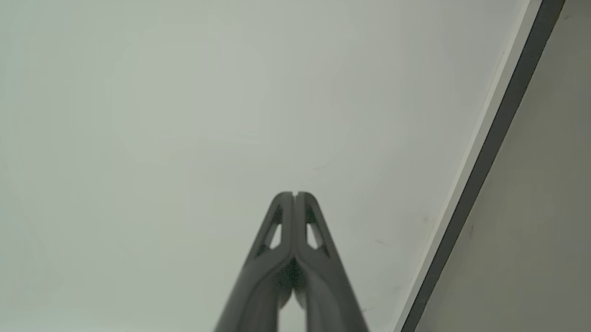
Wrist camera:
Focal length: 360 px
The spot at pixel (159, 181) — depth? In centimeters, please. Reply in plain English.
The spot at pixel (159, 181) appears at a camera distance of 72.9 centimeters.
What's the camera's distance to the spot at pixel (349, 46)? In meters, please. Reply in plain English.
Relative to the camera, the spot at pixel (349, 46) sits at a depth of 0.608 meters.
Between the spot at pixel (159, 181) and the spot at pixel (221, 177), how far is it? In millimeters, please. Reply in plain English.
As the crow flies, the spot at pixel (221, 177) to the spot at pixel (159, 181) is 129 millimeters.
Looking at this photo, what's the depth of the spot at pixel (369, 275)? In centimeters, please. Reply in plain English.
The z-distance from the camera to the spot at pixel (369, 275) is 90.8 centimeters.
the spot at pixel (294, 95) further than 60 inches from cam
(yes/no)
no
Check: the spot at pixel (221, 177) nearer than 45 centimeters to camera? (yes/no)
no
